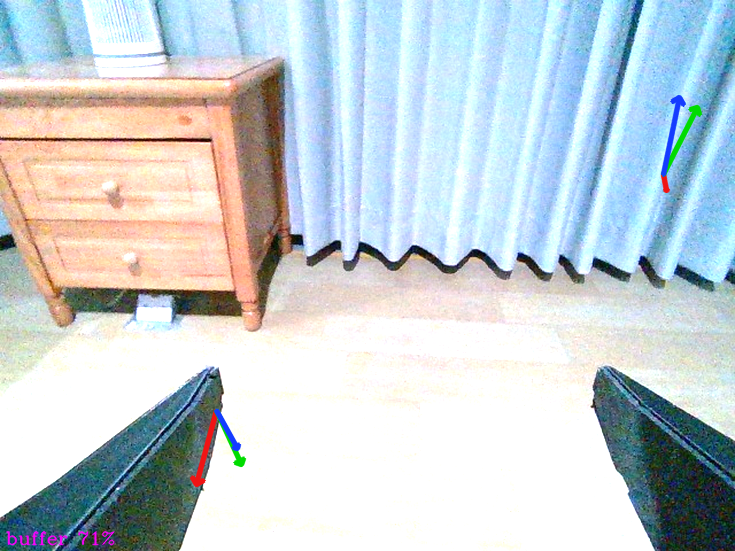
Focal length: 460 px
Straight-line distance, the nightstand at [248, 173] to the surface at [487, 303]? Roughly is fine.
around 615 millimetres
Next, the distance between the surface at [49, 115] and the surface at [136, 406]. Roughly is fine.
around 515 millimetres
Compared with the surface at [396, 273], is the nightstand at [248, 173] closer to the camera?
yes
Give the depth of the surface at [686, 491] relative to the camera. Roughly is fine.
around 76 millimetres
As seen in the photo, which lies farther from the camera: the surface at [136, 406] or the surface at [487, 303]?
the surface at [487, 303]
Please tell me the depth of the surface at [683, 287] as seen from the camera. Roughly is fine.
around 1149 millimetres
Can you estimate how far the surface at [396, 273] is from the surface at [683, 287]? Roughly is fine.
around 728 millimetres
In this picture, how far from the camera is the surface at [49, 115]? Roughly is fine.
around 745 millimetres
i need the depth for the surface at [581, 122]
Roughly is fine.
around 946 millimetres
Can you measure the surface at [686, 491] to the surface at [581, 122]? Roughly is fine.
around 1023 millimetres
